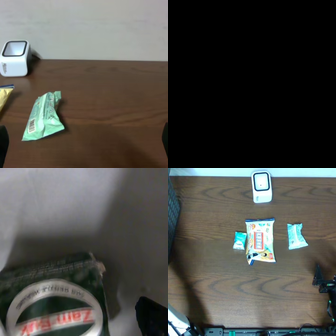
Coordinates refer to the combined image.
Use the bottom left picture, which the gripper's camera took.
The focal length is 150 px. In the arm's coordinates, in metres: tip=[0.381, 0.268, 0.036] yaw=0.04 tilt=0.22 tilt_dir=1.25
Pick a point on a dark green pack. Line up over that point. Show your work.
Dark green pack: at (51, 284)
Where the gripper would land: (60, 305)
Offset right in the image ~ -0.006 m
Offset up in the image ~ 0.020 m
Image right, in the arm's axes = (cos(yaw), sin(yaw)) = (cos(0.04), sin(0.04)) = (0.999, 0.040)
Image up, in the arm's axes = (-sin(yaw), cos(yaw)) = (-0.040, 0.999)
Move = offset right * image right + offset up * image up = -0.006 * (0.999, 0.040) + 0.020 * (-0.040, 0.999) = (-0.007, 0.020) m
Goal = tip + move = (0.381, 0.268) + (-0.007, 0.020) = (0.374, 0.288) m
Length of the move = sqrt((-0.007)**2 + 0.020**2) = 0.021 m
Lined up before moving (within 0.02 m)? 0.021 >= 0.02, so no
